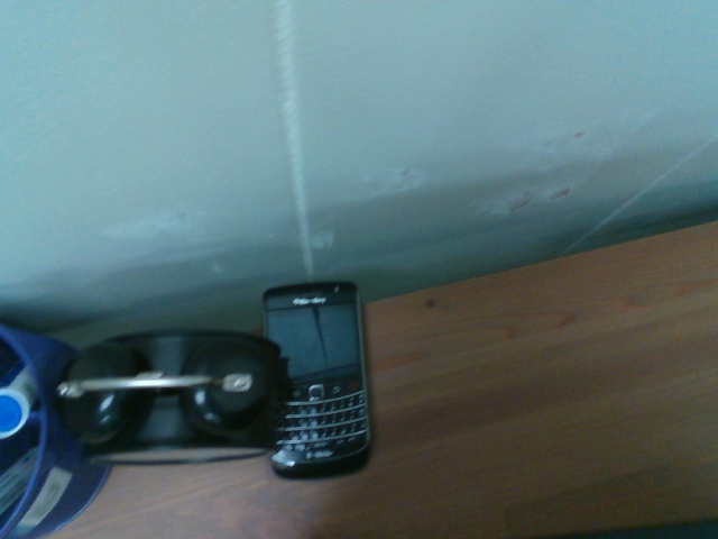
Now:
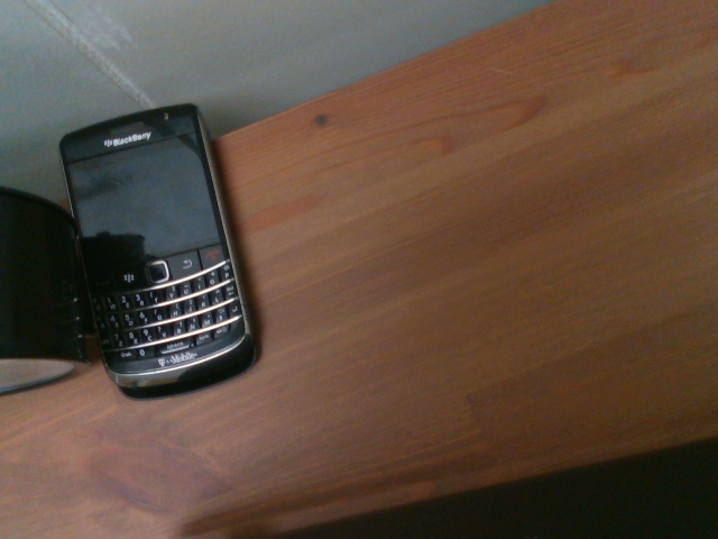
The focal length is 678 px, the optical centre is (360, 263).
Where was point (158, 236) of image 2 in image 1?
[319, 367]
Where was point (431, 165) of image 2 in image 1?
[498, 345]
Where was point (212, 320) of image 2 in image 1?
[347, 430]
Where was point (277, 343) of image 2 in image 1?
[382, 451]
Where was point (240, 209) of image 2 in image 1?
[368, 354]
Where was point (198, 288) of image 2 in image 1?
[341, 406]
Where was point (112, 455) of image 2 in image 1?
[258, 516]
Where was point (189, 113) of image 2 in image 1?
[351, 289]
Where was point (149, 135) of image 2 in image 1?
[324, 300]
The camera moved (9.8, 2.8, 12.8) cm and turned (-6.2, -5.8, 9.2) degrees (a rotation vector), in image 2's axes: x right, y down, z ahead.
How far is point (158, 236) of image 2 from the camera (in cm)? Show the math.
In image 1: (319, 367)
Lens distortion: small
Corrected for the turn = (319, 367) rotated by (6.2, 5.8, -9.2) degrees = (399, 293)
Parallax in x = 399 - 158 = 241 px
Pixels from centre = 399 - 360 = 39 px
Depth = (focal length · move right - pixels from centre · move ahead) / parallax = (678 · 9.8 - 39 · 12.8) / 241 = (6644.4 - 499.2) / 241 = 6145.2 / 241 = 25.5 cm
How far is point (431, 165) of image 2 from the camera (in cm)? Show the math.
In image 1: (498, 345)
Lens distortion: small
Corrected for the turn = (498, 345) rotated by (6.2, 5.8, -9.2) degrees = (576, 244)
Parallax in x = 576 - 431 = 145 px
Pixels from centre = 576 - 360 = 216 px
Depth = (focal length · move right - pixels from centre · move ahead) / parallax = (678 · 9.8 - 216 · 12.8) / 145 = (6644.4 - 2764.8) / 145 = 3879.6 / 145 = 26.8 cm
